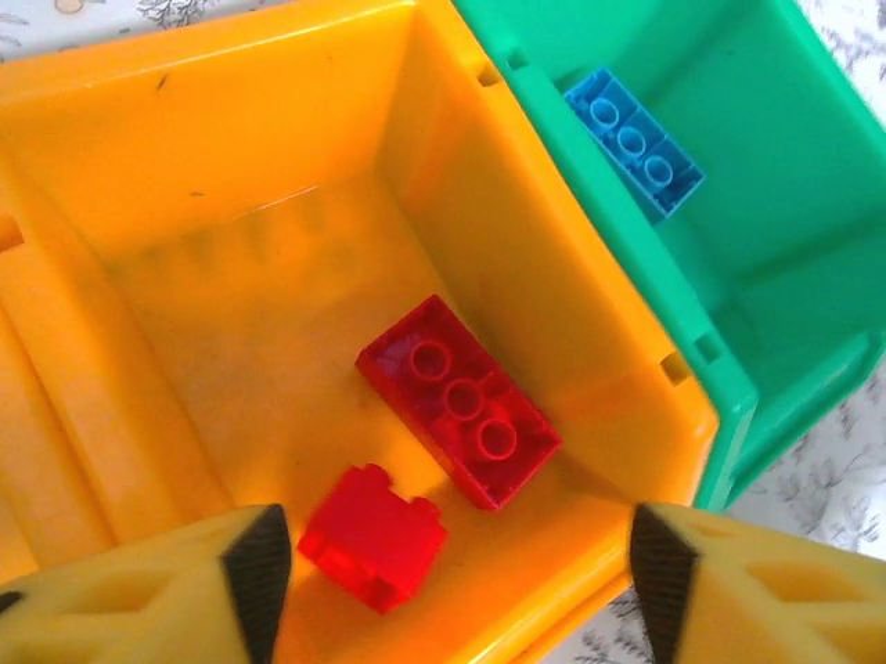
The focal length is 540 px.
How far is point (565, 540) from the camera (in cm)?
15.9
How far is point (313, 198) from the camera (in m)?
0.197
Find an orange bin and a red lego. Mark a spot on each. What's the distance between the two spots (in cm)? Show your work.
Orange bin: at (236, 194), depth ≈ 17.4 cm
Red lego: at (463, 407), depth ≈ 17.0 cm
Offset in the image plane ≈ 10.0 cm
Depth offset = 17.4 − 17.0 = 0.4 cm
Total distance = √(offset in the image plane² + depth offset²) = √(10.0² + 0.4²) = 10.0 cm
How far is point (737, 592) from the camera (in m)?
0.062
